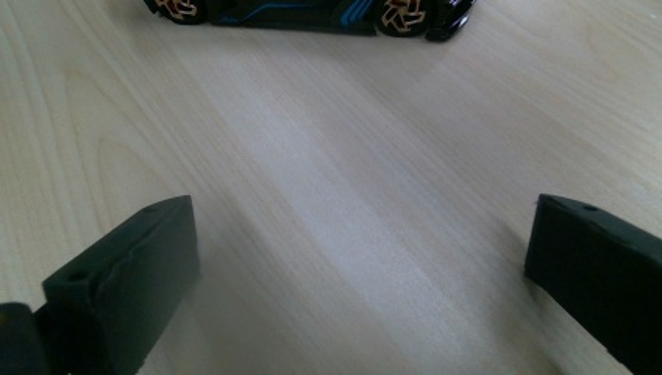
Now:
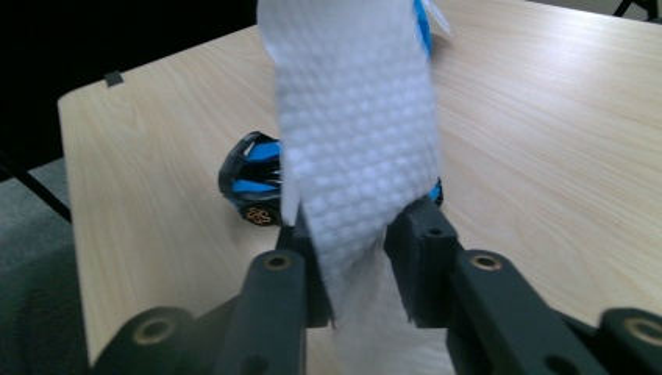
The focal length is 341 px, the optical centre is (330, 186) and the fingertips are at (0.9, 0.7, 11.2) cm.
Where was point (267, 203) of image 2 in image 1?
out of view
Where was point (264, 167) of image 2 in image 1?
out of view
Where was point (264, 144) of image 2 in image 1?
out of view
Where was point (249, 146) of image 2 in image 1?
out of view
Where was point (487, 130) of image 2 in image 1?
out of view
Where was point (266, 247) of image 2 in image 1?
[195, 63]
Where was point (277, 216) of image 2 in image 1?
[211, 4]
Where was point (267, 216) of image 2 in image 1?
[191, 3]
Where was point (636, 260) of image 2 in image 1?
out of view
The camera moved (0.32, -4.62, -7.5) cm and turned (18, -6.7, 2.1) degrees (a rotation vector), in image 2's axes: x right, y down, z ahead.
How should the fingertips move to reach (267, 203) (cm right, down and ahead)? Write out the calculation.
Same point in image 1: out of view, so can't triangulate
Estimated depth ≈ 22.6 cm
Right of the camera = (x - centre x) * depth / focal length = (267 - 330) * 22.6 / 341 = -4.2 cm
Down from the camera = (y - centre y) * depth / focal length = (203 - 186) * 22.6 / 341 = 1.1 cm
Offset = (right, down, depth) - fingertips = (-4.2, 1.1, 22.6) - (0.9, 0.7, 11.2) = (-5.1, 0.4, 11.4) cm
If I closed now, would that point be between the fingertips? no
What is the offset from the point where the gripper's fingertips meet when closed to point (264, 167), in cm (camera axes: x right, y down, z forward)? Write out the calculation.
Same point in image 1: out of view, so can't triangulate
Estimated depth ≈ 24.1 cm
Right of the camera = (x - centre x) * depth / focal length = (264 - 330) * 24.1 / 341 = -4.7 cm
Down from the camera = (y - centre y) * depth / focal length = (167 - 186) * 24.1 / 341 = -1.3 cm
Offset = (right, down, depth) - fingertips = (-4.7, -1.3, 24.1) - (0.9, 0.7, 11.2) = (-5.6, -2.0, 12.9) cm
If I closed now, would that point be between the fingertips? no
